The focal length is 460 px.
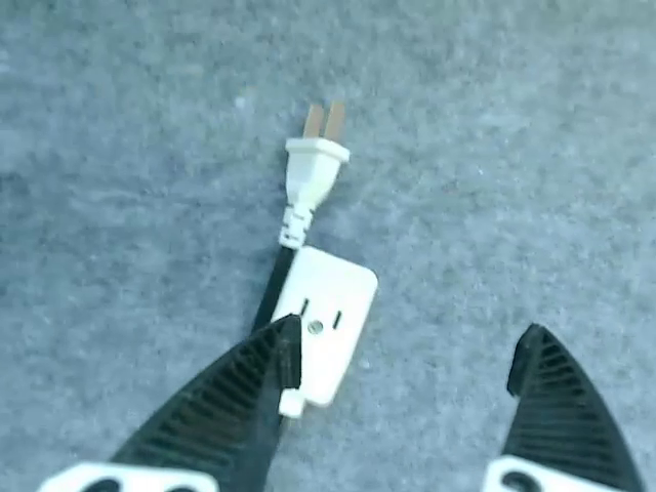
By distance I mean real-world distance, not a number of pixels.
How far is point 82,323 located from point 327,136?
11.5cm

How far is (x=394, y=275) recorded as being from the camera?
17.7 centimetres

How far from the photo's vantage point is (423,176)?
0.179 m

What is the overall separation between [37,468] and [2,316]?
0.058m

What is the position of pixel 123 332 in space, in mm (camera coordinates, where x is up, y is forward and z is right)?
(-32, 172, -81)

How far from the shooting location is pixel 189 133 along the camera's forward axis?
6.87 inches

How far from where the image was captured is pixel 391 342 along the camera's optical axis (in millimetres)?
177

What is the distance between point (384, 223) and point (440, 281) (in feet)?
0.101

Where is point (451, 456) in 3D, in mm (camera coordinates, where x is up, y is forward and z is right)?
(-80, 177, 42)

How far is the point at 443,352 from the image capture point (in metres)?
0.177

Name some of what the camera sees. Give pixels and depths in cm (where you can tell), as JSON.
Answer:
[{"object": "white outlet socket", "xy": [326, 320], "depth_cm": 15.7}, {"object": "black cord", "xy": [275, 287]}, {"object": "loose white plug", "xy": [316, 164], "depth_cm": 16.1}]

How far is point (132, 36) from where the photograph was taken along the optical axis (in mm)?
174

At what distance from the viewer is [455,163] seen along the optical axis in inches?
7.08

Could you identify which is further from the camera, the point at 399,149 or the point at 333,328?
the point at 399,149

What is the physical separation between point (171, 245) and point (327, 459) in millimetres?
100

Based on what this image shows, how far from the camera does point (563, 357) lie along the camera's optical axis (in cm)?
10.4

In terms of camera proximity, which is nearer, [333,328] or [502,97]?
[333,328]
